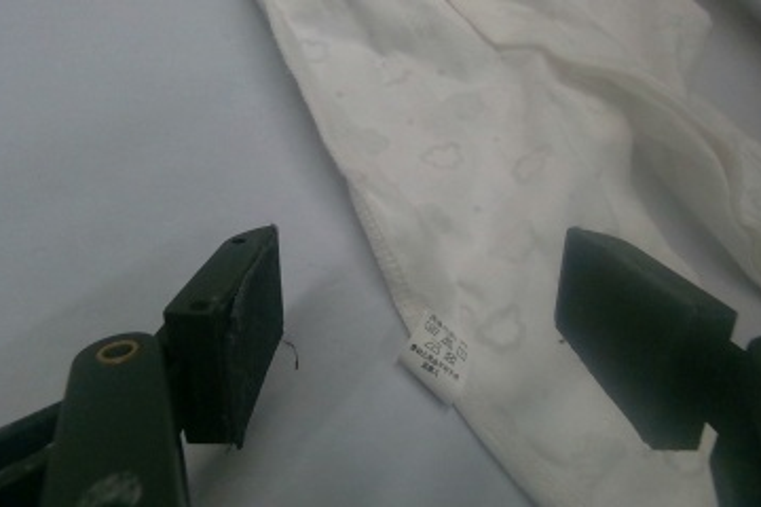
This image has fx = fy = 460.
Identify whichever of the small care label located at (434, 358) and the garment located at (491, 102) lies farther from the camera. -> garment
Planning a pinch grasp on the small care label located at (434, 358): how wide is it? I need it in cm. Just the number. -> 2.0
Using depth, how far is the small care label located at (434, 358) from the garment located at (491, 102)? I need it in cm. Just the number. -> 11.9
